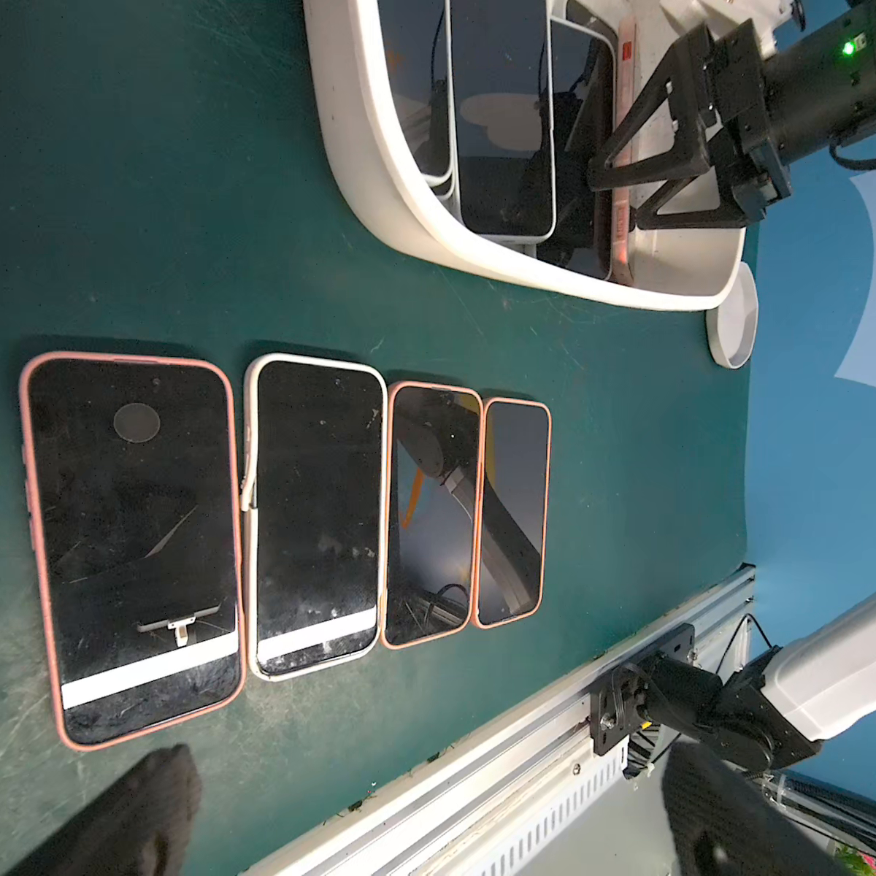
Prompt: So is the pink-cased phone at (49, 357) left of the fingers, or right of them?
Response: Left

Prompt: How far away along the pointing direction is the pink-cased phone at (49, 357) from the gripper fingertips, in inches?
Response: 4.6 in

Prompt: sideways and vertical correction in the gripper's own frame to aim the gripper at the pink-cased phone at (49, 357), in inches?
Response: Left 5.6 in / up 1.6 in

